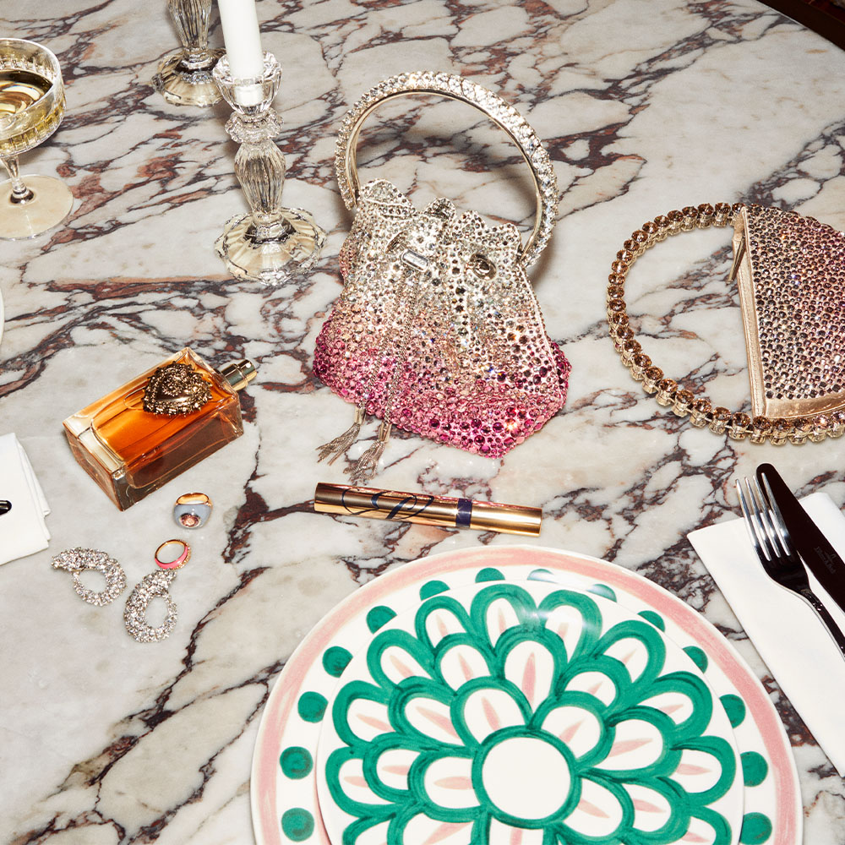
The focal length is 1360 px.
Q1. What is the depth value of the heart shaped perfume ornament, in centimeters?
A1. 79.9

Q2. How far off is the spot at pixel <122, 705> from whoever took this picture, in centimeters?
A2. 72.9

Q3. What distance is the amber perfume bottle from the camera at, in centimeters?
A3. 79.8

